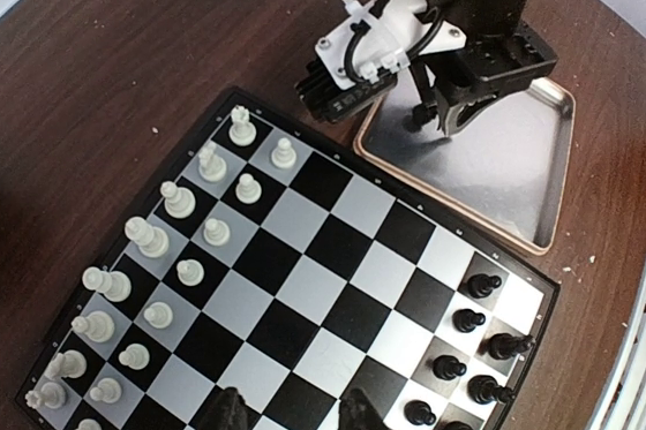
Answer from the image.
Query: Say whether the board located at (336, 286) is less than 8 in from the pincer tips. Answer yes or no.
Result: yes
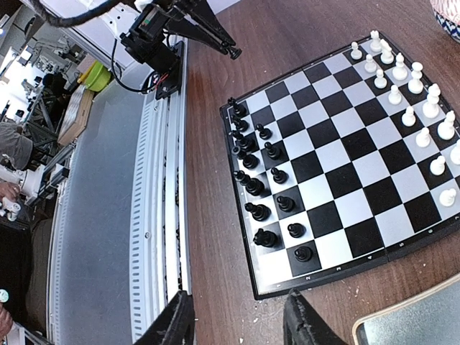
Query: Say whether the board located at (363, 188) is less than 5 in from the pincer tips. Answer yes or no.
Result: no
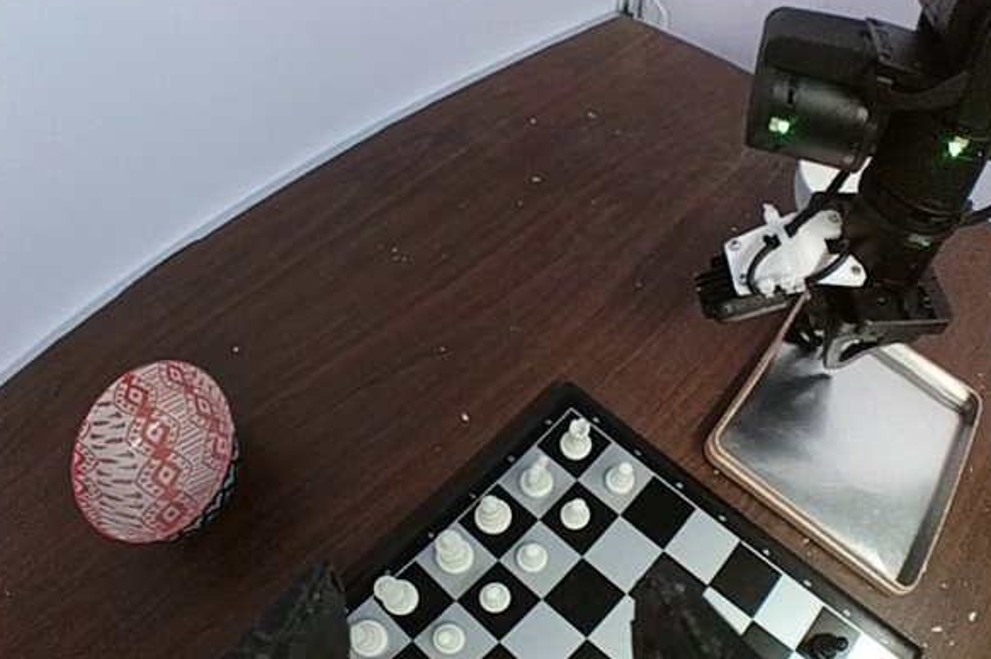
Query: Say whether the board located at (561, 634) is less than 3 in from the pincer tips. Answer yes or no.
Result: no
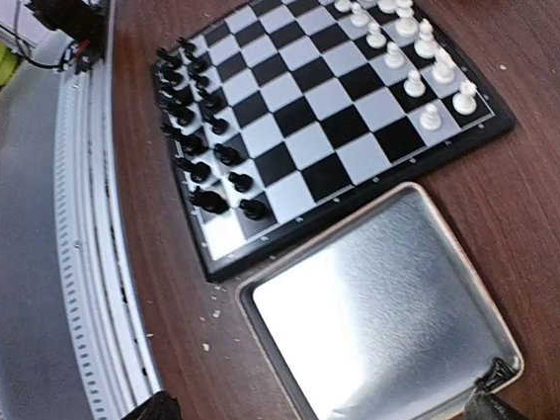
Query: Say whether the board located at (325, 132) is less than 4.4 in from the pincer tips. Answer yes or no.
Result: no
